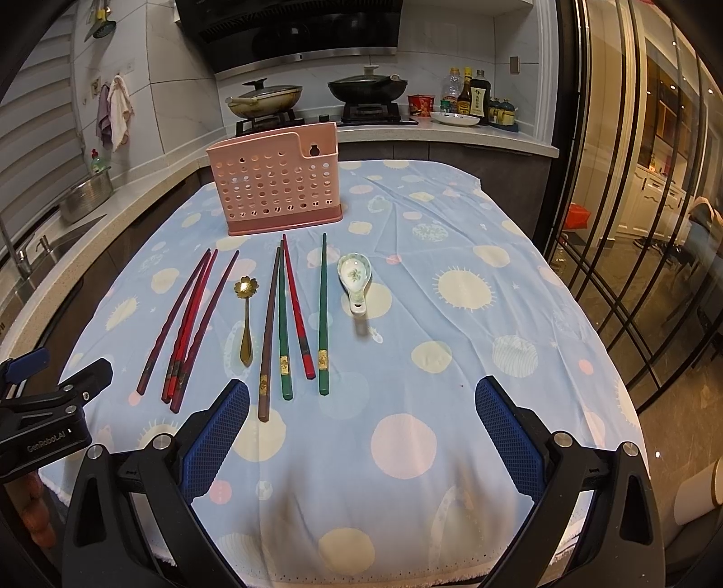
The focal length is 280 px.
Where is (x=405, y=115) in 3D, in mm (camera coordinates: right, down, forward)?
(185, -837, 1033)

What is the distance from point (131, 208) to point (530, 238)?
1431mm

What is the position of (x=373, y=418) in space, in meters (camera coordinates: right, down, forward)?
(0.007, 0.083, 0.193)

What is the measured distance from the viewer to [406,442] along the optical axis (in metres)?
0.177

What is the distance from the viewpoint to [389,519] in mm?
138

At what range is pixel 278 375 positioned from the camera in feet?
0.726

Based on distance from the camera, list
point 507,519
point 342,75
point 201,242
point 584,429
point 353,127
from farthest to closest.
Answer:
point 342,75 → point 353,127 → point 201,242 → point 584,429 → point 507,519

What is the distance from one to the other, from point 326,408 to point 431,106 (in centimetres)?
134.0

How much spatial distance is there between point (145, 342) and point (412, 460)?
30.0 cm

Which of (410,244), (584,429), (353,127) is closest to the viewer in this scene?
(584,429)

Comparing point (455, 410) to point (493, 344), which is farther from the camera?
point (493, 344)

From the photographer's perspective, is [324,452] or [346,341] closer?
[324,452]

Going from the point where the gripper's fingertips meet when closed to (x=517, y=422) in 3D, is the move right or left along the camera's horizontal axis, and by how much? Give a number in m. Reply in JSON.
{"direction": "right", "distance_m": 0.050}

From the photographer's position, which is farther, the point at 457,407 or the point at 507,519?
the point at 457,407

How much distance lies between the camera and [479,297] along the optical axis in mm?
283

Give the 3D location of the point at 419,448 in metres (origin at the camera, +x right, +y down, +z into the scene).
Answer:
(0.038, 0.100, 0.173)

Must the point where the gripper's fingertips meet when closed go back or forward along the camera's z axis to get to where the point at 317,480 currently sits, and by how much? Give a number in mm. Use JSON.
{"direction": "forward", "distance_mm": 30}

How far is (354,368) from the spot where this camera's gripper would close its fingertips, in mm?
99

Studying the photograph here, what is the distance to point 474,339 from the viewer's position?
24.1 cm

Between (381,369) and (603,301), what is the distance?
3.411 feet

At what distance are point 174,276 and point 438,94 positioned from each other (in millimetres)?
1440

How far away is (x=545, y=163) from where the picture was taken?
0.808 metres

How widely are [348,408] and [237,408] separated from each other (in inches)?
4.52

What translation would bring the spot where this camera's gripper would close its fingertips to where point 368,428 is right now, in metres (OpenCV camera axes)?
(0.003, 0.052, 0.058)

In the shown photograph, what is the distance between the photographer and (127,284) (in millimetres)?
329

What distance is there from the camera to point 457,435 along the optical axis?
0.178 meters

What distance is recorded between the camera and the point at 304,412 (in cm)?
19.7
